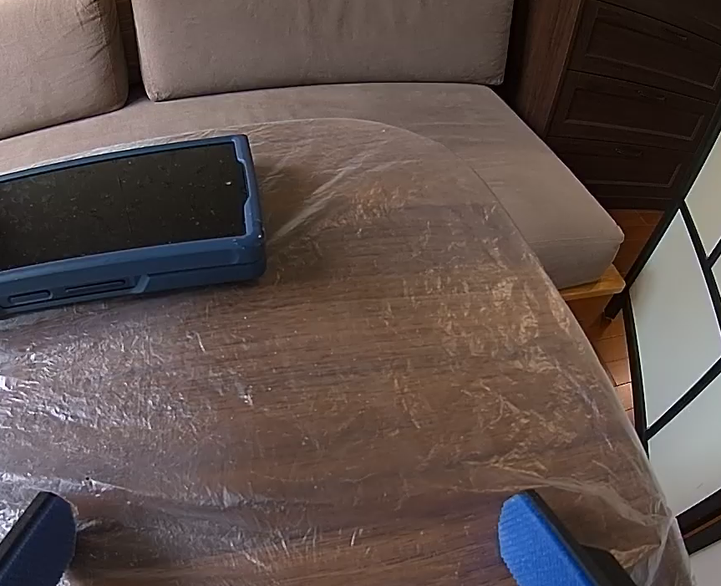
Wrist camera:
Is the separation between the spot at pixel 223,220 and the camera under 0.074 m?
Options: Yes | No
No
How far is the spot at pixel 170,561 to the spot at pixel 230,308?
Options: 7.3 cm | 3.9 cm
7.3 cm
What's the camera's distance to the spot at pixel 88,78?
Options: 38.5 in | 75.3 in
38.5 in
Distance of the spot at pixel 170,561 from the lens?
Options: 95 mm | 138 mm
95 mm
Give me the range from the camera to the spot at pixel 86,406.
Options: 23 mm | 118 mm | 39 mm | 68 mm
118 mm
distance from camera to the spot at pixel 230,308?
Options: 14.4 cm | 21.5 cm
14.4 cm
